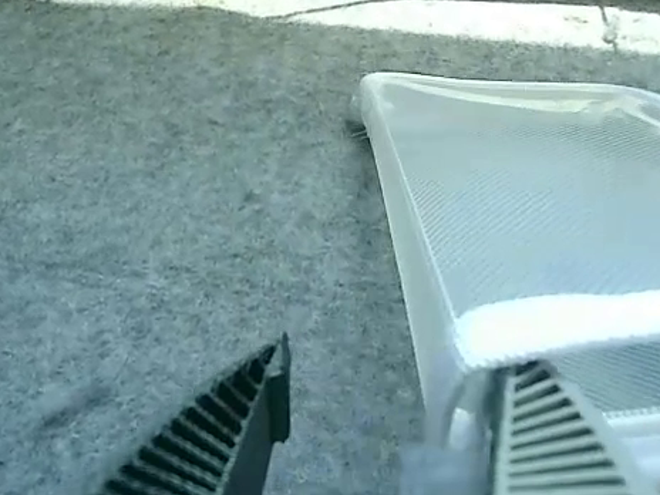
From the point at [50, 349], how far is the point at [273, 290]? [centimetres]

8.9

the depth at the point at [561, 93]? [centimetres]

30.2

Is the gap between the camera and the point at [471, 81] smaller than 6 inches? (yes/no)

no

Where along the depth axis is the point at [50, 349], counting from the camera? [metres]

0.244

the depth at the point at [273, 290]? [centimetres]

25.6

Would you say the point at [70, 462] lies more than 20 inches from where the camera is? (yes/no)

no

